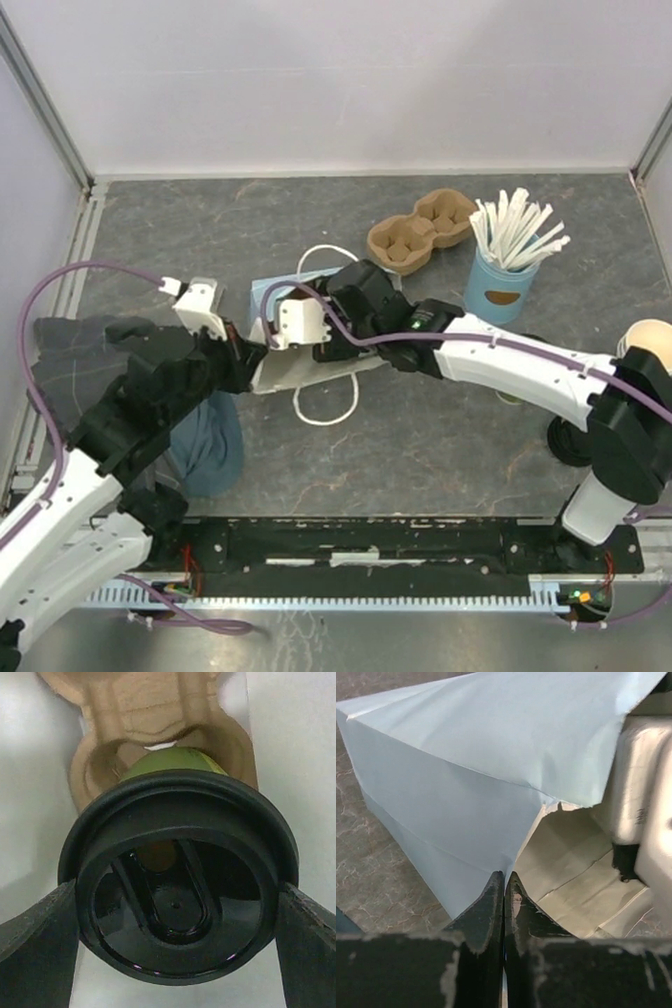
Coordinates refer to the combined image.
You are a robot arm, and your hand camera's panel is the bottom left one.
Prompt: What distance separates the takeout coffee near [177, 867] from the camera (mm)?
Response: 142

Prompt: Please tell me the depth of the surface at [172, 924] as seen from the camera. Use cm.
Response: 14.9

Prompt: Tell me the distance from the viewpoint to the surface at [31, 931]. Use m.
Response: 0.099

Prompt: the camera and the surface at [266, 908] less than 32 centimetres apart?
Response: Yes.

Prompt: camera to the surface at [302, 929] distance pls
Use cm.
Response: 11.0

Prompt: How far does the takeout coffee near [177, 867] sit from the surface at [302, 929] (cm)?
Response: 4.8

